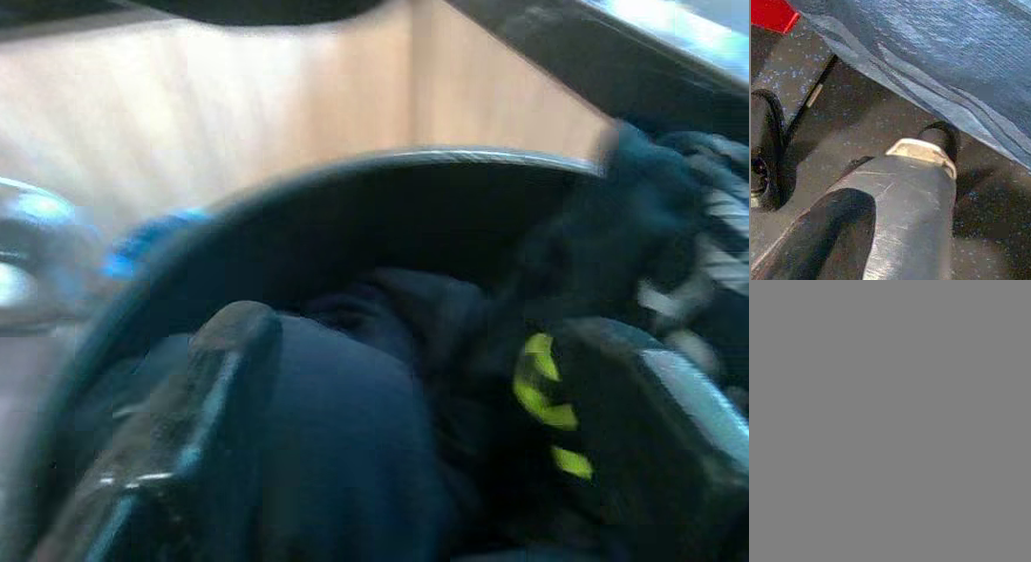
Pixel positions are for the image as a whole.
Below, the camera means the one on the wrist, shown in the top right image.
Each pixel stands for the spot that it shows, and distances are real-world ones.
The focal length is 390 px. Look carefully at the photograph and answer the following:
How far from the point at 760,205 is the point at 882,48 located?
46.2cm

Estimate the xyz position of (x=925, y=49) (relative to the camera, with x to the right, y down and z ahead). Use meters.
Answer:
(0.016, -0.042, 0.181)

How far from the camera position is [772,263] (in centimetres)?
6.6

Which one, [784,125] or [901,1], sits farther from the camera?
[784,125]

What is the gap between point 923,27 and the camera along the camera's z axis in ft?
0.538

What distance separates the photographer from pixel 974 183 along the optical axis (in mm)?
602

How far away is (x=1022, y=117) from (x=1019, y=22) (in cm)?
8.2

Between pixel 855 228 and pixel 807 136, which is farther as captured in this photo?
pixel 807 136

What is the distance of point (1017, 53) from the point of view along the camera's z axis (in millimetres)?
135

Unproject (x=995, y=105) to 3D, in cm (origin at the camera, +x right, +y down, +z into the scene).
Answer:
(5.5, -1.8, 20.0)

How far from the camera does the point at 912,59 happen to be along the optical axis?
0.705 ft

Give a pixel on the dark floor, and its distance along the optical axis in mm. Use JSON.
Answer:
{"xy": [1014, 220], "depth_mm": 600}

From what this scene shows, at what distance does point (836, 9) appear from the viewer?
0.764 feet

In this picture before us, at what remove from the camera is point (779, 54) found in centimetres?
64.1

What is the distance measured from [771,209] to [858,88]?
0.247 m

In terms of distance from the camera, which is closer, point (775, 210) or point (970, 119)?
point (970, 119)

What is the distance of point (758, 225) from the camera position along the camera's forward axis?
0.705 meters
